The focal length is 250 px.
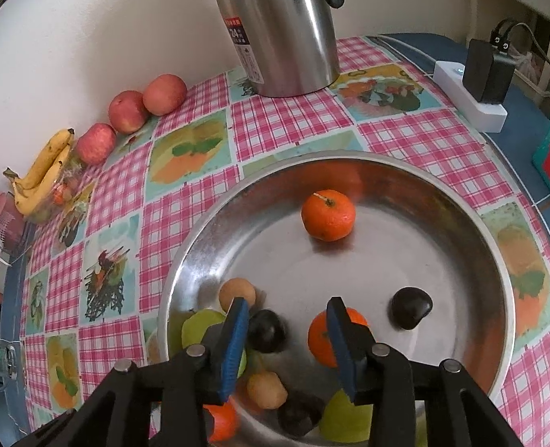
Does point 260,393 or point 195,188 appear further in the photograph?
point 195,188

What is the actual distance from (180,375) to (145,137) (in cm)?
37.2

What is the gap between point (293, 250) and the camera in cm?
18.1

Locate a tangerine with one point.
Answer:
(321, 344)

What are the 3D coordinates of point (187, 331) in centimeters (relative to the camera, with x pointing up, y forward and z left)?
(-6.8, 14.1, 5.7)

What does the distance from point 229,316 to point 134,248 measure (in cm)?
18.5

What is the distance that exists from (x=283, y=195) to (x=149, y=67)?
1.198ft

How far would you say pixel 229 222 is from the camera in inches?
7.22

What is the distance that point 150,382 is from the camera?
63 millimetres

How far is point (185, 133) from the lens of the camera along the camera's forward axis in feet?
0.968

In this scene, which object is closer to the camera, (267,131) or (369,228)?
(369,228)

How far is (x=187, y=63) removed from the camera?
13.51 inches

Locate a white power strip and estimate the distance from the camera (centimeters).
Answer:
(468, 99), 17.9 centimeters

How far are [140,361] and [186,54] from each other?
1.441 feet

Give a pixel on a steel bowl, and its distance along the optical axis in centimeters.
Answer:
(487, 246), 11.1 centimeters

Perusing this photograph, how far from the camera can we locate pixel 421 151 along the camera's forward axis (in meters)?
0.191

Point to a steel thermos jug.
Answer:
(282, 24)

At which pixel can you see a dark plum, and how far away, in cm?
(266, 330), 13.9 cm

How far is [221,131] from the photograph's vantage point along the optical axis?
0.892 feet

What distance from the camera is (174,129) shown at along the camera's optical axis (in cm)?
31.3

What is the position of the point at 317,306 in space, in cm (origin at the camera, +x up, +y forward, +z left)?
(-5.6, 15.8, -2.8)

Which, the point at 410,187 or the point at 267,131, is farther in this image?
the point at 267,131
